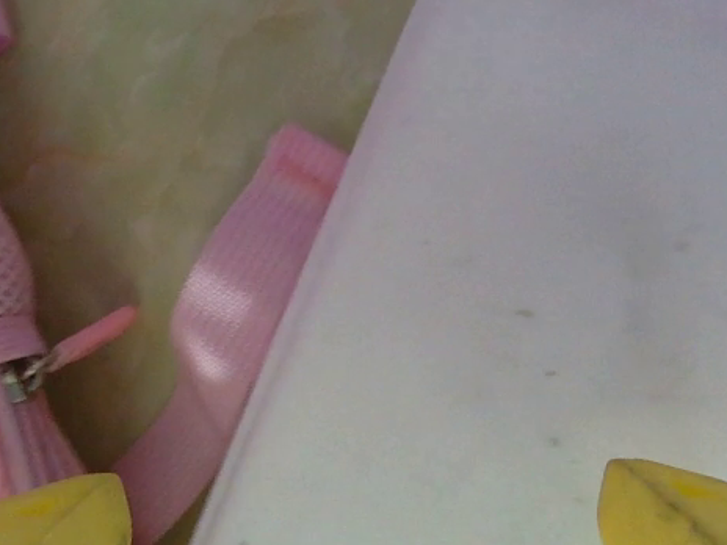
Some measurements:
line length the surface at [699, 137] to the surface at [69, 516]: 13 cm
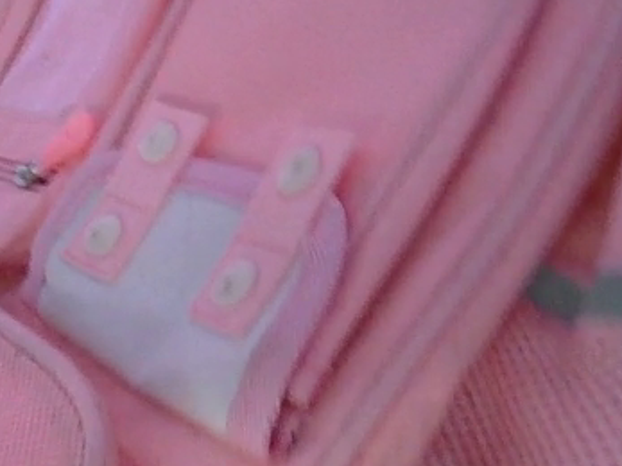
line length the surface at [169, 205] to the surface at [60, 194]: 6 cm
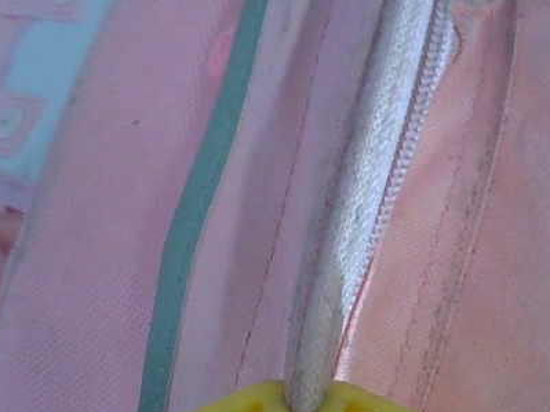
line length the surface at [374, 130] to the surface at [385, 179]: 1 cm
